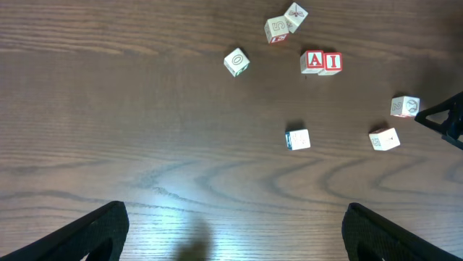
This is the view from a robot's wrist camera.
**How wide is the cube near (236,61) where the fingers would close on it (inches)?**
1.4 inches

**Report the depth value at the block near (385,138). In inches, please.**
15.3 inches

**what depth is the cube near (236,61) at
In inches, please.**
14.8 inches

